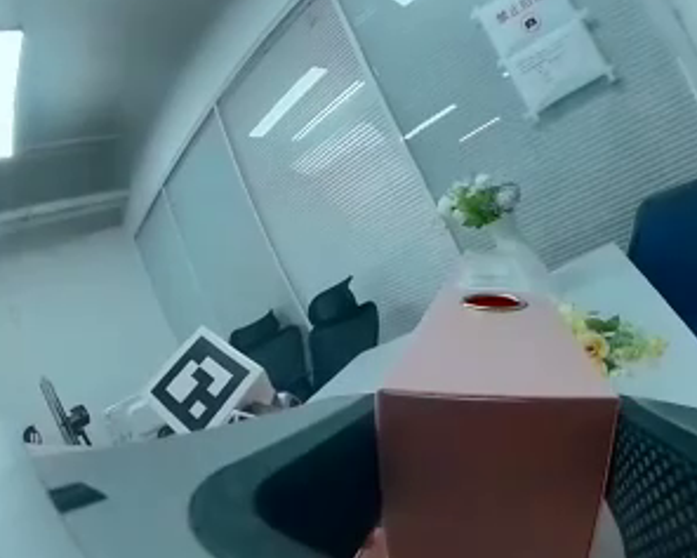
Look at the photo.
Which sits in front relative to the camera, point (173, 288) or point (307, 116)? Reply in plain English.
Of the two, point (173, 288) and point (307, 116), the one nearest the camera is point (307, 116).
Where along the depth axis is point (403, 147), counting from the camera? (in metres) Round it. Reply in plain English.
The camera sees point (403, 147) at a depth of 1.5 metres.
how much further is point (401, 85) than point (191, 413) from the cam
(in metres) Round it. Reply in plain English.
How much farther point (401, 85) is than point (191, 413) from the camera: 1.1 metres.
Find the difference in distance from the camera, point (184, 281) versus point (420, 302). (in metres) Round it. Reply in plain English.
Point (184, 281) is farther from the camera than point (420, 302) by 1.6 metres.
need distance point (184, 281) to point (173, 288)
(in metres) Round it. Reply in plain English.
The real-world distance between point (184, 281) and point (173, 288) is approximately 0.3 metres.
